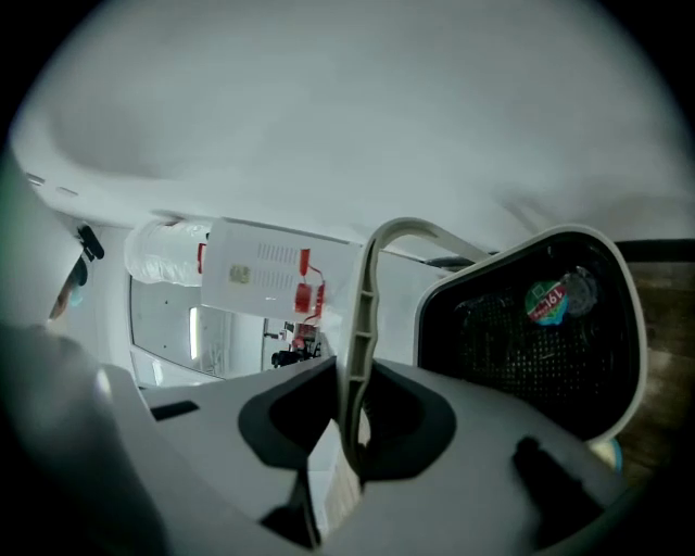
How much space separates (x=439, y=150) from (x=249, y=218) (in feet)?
1.450

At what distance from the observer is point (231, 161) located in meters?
0.149

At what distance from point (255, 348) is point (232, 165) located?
14.360 feet

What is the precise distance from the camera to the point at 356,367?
91 millimetres

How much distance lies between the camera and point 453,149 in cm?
10.4

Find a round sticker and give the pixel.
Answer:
(545, 299)

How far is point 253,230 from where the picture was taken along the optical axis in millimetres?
454

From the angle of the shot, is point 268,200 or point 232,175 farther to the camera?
point 268,200

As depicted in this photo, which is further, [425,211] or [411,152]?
[425,211]

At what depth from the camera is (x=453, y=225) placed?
247 mm

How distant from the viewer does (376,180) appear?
0.577 feet

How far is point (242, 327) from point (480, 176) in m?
4.482

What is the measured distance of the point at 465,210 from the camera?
192 mm

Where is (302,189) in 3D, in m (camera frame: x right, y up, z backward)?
(-0.070, 0.131, -0.218)

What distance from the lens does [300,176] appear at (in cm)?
18.5

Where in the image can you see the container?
[489,359]

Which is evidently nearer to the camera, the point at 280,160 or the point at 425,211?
the point at 280,160

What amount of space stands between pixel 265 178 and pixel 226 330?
4.512m

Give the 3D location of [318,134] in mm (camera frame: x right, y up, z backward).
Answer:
(-27, 126, -114)
